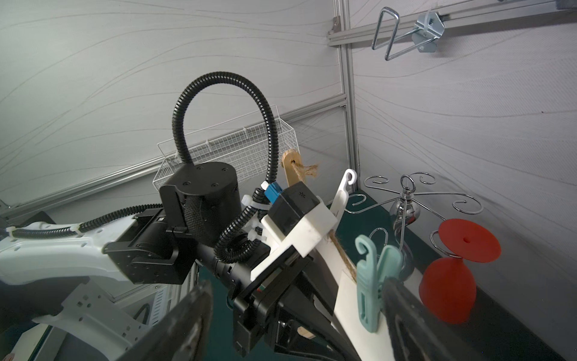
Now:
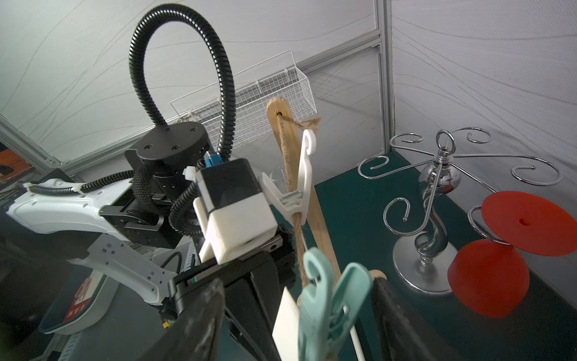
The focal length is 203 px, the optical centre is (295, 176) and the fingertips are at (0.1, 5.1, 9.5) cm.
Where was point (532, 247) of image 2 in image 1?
[474, 257]
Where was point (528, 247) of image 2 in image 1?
[472, 257]
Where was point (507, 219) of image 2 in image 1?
[455, 238]
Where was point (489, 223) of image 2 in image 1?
[445, 243]
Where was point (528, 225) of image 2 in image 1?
[469, 242]
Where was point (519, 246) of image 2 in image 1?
[466, 258]
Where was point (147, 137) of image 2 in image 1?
[180, 174]
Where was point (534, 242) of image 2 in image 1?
[474, 254]
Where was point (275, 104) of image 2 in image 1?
[290, 154]
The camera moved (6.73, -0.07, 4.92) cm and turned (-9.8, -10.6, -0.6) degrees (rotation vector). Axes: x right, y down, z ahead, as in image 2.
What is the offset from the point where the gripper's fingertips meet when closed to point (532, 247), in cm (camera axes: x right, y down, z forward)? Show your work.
Same point in image 1: (474, 257)
Lens distortion: small, but non-square pixels can throw off triangulation
Estimated depth ≈ 19.8 cm
Right of the camera ≈ 23.2 cm
Down from the camera ≈ 6.6 cm
From the fingertips = (right, down, depth) − fingertips = (23.2, 6.6, 19.8) − (0.1, 5.1, 9.5) = (23.1, 1.5, 10.3) cm
Would the fingertips close on that exact spot? no
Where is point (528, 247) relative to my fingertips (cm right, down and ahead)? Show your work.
Same point in image 1: (472, 257)
Lens distortion: small, but non-square pixels can throw off triangulation
Estimated depth ≈ 19.8 cm
Right of the camera ≈ 22.8 cm
Down from the camera ≈ 6.6 cm
From the fingertips = (right, down, depth) − fingertips = (22.8, 6.6, 19.8) − (0.1, 5.1, 9.5) = (22.7, 1.5, 10.3) cm
Would the fingertips close on that exact spot? no
